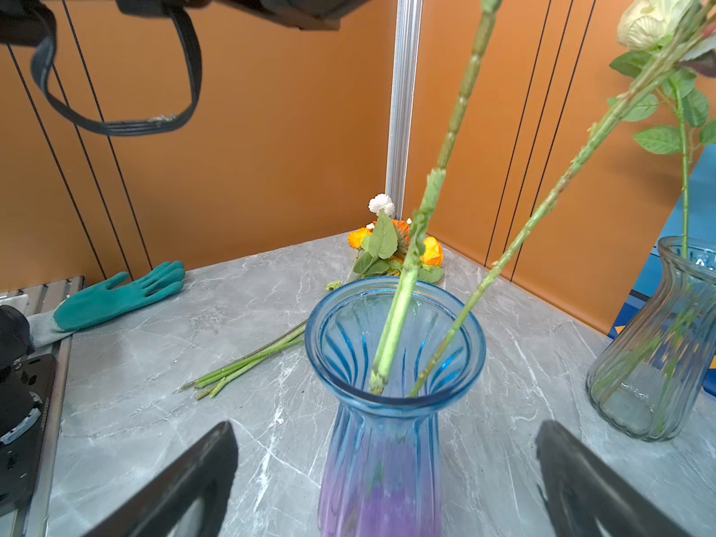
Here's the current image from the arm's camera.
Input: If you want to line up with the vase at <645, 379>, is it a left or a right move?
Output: right
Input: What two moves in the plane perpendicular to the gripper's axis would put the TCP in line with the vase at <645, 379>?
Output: right by 30.3 centimetres, down by 18.6 centimetres
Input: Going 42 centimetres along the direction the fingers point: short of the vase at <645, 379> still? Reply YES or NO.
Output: NO
